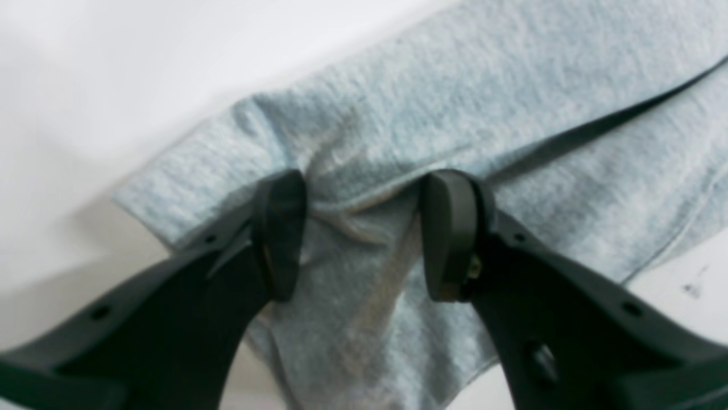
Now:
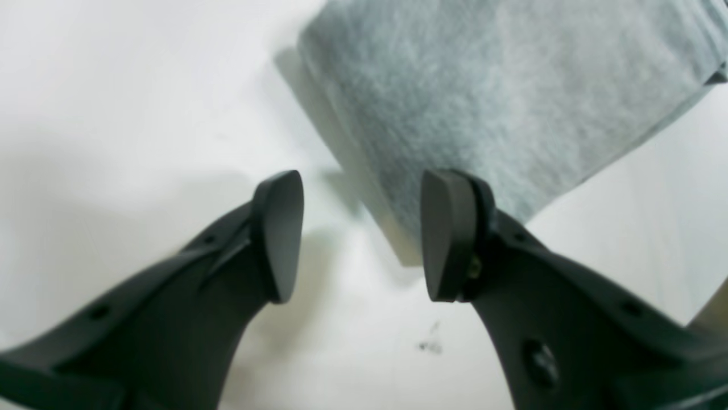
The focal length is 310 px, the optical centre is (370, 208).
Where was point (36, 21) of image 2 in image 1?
out of view
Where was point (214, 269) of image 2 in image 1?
on the gripper
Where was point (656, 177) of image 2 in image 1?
out of view
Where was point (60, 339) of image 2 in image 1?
on the gripper
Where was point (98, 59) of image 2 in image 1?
out of view
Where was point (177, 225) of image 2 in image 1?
[457, 24]
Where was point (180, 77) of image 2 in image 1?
out of view
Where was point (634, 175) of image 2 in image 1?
out of view
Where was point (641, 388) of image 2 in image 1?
on the gripper
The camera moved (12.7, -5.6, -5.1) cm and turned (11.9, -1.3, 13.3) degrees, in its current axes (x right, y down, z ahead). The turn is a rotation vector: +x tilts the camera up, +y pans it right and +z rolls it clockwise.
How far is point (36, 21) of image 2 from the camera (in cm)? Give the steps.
In image 1: out of view, so can't triangulate
Depth ≈ 16.5 cm
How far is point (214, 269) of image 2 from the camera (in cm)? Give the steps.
In image 1: it moves with the camera, so can't triangulate
Depth ≈ 7.3 cm
